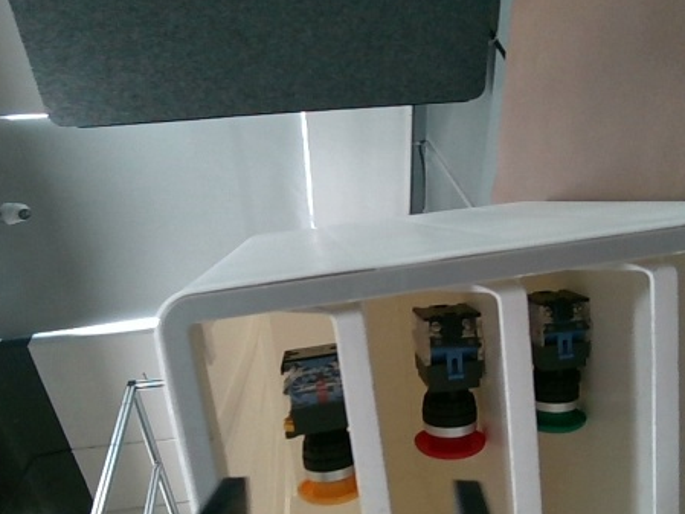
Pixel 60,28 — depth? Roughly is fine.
250 cm
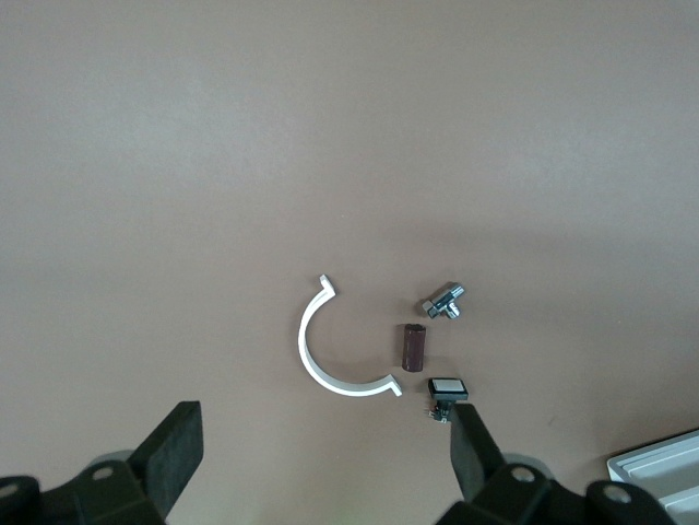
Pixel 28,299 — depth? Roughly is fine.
56 cm
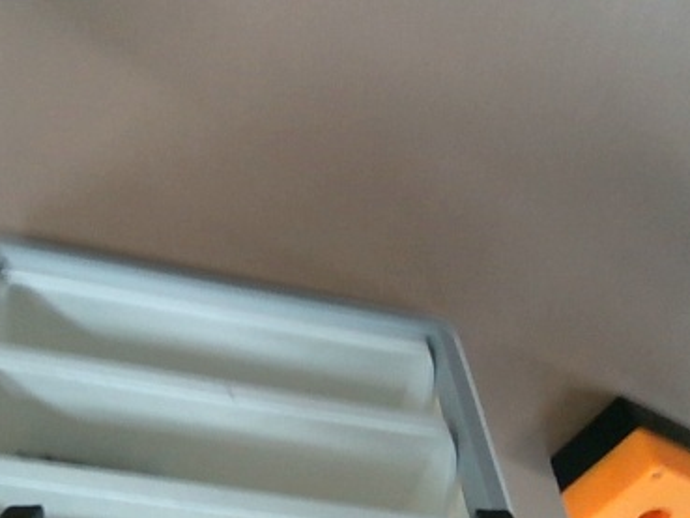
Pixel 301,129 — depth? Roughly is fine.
38 cm
